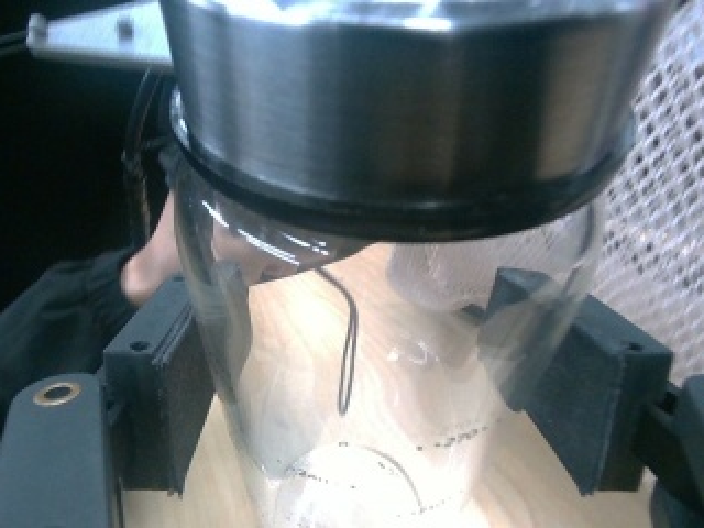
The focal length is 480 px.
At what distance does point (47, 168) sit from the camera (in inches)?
41.99

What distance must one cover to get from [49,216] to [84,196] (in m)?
0.093

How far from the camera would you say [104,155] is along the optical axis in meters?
1.121

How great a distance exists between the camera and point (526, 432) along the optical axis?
0.347 meters

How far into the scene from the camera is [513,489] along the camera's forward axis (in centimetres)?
31.2

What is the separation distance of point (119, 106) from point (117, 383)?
123.3cm

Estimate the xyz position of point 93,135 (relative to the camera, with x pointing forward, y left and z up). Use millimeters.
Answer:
(1097, 616, 307)

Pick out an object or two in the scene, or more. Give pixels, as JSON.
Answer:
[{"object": "cap", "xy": [405, 89]}]

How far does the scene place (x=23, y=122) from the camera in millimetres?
1015

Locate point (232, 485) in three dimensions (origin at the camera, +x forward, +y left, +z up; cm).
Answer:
(35.4, 9.1, -16.7)

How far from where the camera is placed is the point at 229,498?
34.5 centimetres

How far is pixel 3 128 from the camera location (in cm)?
99.9

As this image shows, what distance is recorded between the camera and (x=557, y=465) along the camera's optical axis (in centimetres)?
32.0

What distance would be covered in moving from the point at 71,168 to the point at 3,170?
139 millimetres
